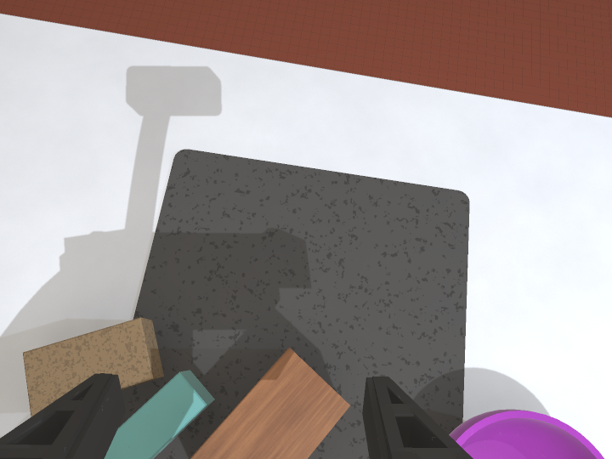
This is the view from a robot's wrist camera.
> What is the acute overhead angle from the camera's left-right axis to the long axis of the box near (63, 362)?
17 degrees.
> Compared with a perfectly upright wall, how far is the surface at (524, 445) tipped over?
45 degrees.
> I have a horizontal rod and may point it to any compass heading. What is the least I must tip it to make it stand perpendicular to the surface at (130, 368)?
90 degrees.
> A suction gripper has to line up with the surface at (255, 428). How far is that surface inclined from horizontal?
0 degrees.
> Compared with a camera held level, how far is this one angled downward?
73 degrees.
